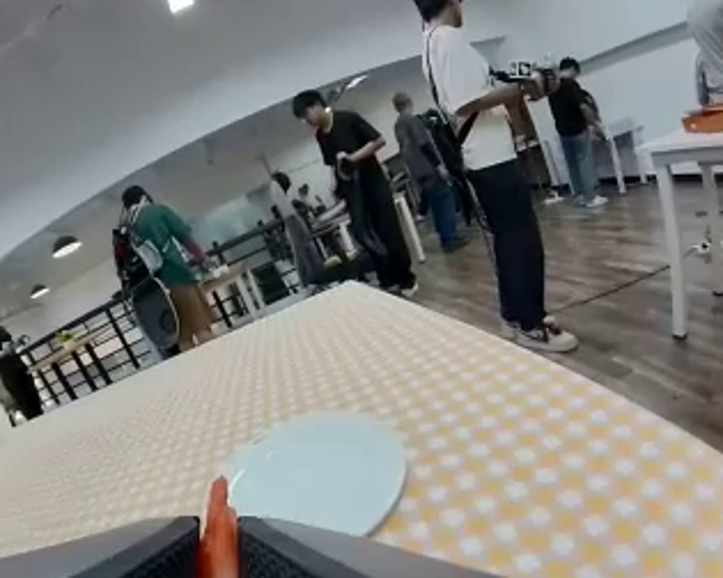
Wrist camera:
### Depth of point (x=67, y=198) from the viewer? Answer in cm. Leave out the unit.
276.9

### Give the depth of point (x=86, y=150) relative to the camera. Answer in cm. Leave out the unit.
278.6

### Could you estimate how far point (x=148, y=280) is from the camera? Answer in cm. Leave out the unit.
192.9

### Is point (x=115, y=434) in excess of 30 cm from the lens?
Yes

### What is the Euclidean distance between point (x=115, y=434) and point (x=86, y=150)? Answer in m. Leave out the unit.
3.812

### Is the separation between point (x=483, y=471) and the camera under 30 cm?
Yes

